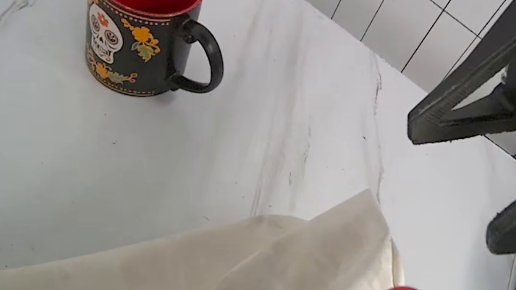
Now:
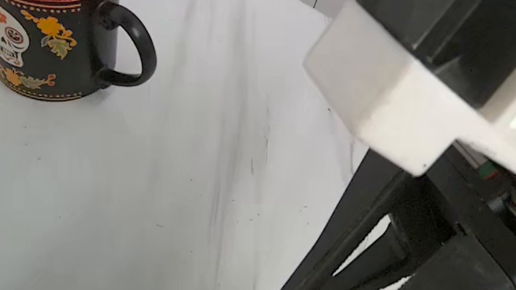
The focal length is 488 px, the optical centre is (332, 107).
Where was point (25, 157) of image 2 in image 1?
[102, 140]
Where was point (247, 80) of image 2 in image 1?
[294, 101]
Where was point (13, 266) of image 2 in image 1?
[84, 232]
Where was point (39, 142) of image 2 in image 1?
[114, 130]
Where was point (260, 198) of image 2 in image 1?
[294, 209]
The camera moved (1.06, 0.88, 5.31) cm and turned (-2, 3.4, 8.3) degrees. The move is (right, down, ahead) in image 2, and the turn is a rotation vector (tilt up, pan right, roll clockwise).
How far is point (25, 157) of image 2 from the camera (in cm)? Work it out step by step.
Same point in image 1: (102, 140)
Lens distortion: small
Without the rotation = (102, 140) rotated by (2, -3.4, -8.3) degrees = (73, 160)
Disparity in x = 73 - 25 = 48 px
Pixels from centre = 73 - 332 = -259 px
Depth = (focal length * move right - pixels from centre * move ahead) / disparity = (488 * 1.06 - (-259) * 5.31) / 48 = (517.28 - (-1375.29)) / 48 = 1892.57 / 48 = 39.4 cm
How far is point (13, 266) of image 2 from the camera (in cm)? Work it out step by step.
Same point in image 1: (84, 232)
Lens distortion: small, but non-square pixels can throw off triangulation
Depth ~ 34.4 cm
